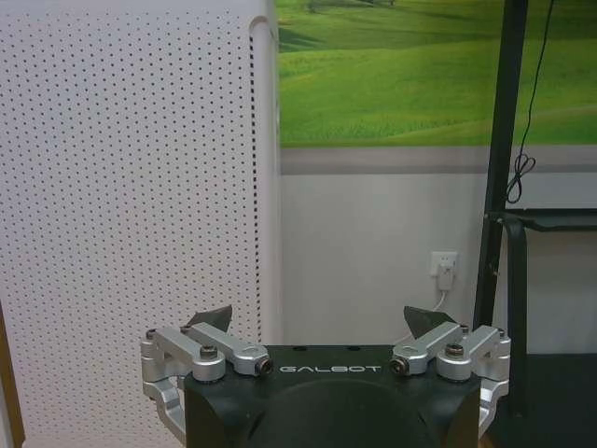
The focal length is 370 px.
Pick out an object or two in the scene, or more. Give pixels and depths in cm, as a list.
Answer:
- socket [444,258]: 120.4 cm
- white perforated appliance [131,215]: 67.9 cm

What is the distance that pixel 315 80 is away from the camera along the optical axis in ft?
3.648

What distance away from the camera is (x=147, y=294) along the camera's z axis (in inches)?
28.03

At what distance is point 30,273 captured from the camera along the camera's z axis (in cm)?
71.2

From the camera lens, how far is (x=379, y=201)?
1.183m

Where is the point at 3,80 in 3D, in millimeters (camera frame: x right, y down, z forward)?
(-518, -260, 634)

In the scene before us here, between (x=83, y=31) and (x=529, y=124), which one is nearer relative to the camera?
(x=83, y=31)

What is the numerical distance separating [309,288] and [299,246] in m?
0.151

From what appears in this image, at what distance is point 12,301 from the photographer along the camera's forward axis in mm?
726

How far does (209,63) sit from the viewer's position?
2.032ft

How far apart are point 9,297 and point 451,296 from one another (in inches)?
47.73

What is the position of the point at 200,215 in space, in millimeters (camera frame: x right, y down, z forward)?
(-183, -26, 675)

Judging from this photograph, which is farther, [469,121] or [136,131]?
[469,121]

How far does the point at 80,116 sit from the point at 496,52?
43.65 inches

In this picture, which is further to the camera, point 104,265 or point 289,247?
point 289,247

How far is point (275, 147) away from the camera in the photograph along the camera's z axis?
74.6 centimetres

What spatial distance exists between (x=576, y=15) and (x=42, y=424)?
171.9 centimetres

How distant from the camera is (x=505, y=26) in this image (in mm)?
947
